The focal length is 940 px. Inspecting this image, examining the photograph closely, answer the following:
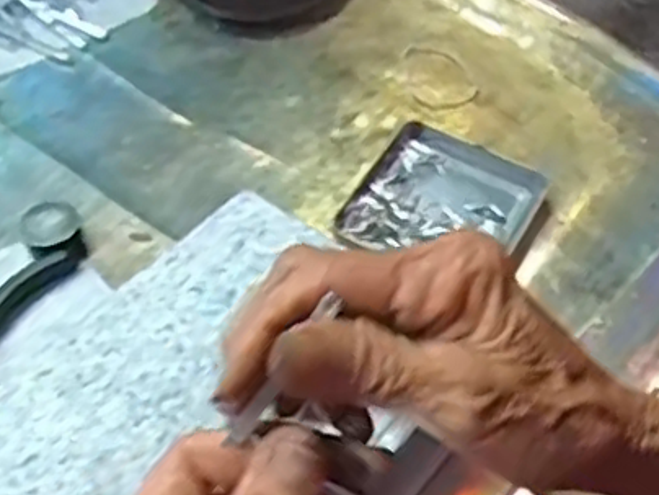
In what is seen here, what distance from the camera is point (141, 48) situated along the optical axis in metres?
0.64

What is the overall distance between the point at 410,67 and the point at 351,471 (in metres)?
0.40

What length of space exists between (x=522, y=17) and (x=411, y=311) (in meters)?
0.43

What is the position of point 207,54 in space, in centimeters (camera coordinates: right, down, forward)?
(-8.0, -12.8, 63.5)

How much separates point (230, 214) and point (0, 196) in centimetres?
18.4

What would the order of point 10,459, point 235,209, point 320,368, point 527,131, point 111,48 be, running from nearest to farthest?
point 320,368
point 10,459
point 235,209
point 527,131
point 111,48

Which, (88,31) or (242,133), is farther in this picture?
(88,31)

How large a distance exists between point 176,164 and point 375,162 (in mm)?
118

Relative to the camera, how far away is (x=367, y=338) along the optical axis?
24.4cm

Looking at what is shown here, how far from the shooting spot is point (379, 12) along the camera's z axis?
64.5 centimetres

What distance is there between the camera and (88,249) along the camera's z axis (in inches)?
21.06

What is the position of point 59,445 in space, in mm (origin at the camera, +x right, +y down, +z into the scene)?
(-104, 77, 373)

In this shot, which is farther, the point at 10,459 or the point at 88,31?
the point at 88,31

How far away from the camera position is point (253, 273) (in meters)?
0.42

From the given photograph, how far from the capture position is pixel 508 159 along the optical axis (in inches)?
21.77

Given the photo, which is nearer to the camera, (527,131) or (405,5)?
(527,131)

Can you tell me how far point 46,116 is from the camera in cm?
60.1

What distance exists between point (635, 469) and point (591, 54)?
403 mm

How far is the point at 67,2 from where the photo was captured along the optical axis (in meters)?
0.66

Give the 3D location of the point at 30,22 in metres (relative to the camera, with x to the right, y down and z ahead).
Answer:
(-0.198, -0.150, 0.650)

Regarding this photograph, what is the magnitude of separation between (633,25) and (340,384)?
139.5 cm

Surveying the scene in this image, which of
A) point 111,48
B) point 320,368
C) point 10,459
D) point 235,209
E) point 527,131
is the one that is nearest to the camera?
point 320,368

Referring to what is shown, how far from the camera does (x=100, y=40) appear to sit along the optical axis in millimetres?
643
